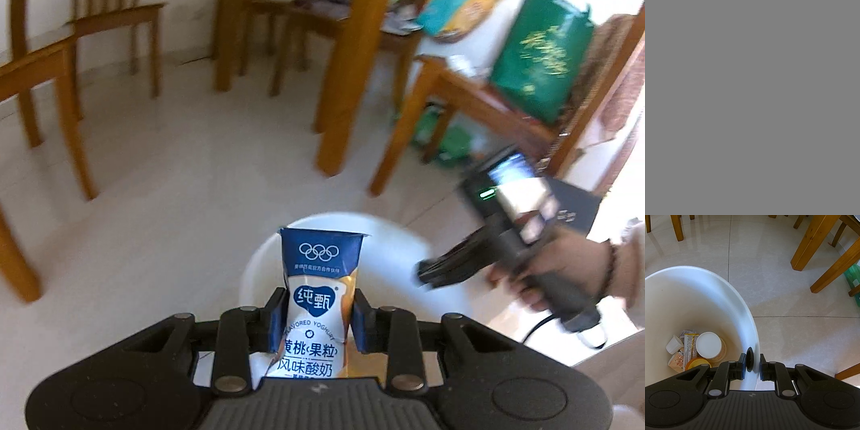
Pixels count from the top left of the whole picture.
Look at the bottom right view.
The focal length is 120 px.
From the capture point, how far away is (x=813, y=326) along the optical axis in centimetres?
38.5

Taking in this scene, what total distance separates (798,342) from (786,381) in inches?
12.41

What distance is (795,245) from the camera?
538 millimetres

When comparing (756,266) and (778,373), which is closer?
(778,373)

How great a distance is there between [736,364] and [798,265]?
465mm

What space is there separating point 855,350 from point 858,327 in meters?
0.137

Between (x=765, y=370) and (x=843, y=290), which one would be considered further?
(x=843, y=290)

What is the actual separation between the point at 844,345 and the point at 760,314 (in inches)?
14.18

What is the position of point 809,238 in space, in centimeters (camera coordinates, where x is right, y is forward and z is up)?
(19.6, 33.0, 29.8)

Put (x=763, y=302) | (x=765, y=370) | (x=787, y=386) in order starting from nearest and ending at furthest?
(x=787, y=386), (x=765, y=370), (x=763, y=302)

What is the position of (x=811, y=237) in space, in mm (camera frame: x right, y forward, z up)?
(199, 319, 298)

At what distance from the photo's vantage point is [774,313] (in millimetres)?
369

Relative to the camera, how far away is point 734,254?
0.423 metres

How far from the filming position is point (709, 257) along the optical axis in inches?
15.68

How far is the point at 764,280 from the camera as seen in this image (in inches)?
15.90

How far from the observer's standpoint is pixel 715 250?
16.35 inches

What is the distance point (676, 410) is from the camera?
36 mm
